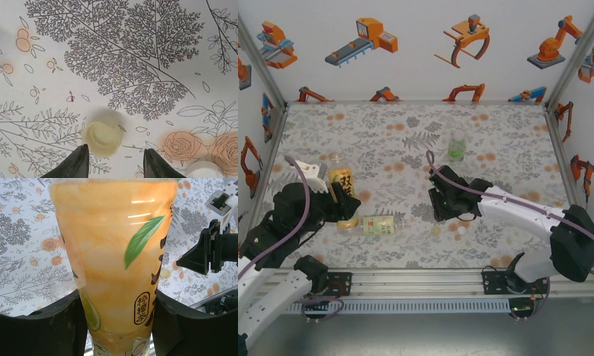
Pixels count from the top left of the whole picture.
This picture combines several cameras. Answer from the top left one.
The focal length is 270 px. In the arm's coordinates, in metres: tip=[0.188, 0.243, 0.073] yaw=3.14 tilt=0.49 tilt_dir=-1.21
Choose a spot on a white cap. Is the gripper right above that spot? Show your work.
White cap: at (205, 175)
Spot straight below the gripper: (132, 110)
Gap right in the picture ≈ 0.059 m
Gap up in the picture ≈ -0.049 m
Picture right, in the arm's axes = (cos(yaw), sin(yaw)) = (cos(3.14), sin(3.14)) = (-1.000, 0.002)
Picture up, in the arm's axes = (-sin(yaw), cos(yaw)) = (-0.002, -1.000)
Move = gap right × picture right + gap up × picture up = 0.059 × (-1.000, 0.002) + (-0.049) × (-0.002, -1.000) = (-0.059, 0.049) m
Goal = tip + move = (0.188, 0.243) + (-0.059, 0.049) = (0.129, 0.292) m
Length of the move = √((-0.059)² + 0.049²) = 0.077 m
Lined up (within 0.02 m)? 0.077 ≥ 0.02, so no
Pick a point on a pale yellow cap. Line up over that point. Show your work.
Pale yellow cap: at (102, 138)
Spot straight below the gripper: (132, 110)
Gap right in the picture ≈ -0.023 m
Gap up in the picture ≈ -0.024 m
Picture right, in the arm's axes = (cos(yaw), sin(yaw)) = (cos(3.14), sin(3.14)) = (-1.000, 0.002)
Picture up, in the arm's axes = (-sin(yaw), cos(yaw)) = (-0.002, -1.000)
Move = gap right × picture right + gap up × picture up = -0.023 × (-1.000, 0.002) + (-0.024) × (-0.002, -1.000) = (0.023, 0.024) m
Goal = tip + move = (0.188, 0.243) + (0.023, 0.024) = (0.211, 0.267) m
Length of the move = √(0.023² + 0.024²) = 0.033 m
Lined up before the move (within 0.02 m)? 0.033 ≥ 0.02, so no
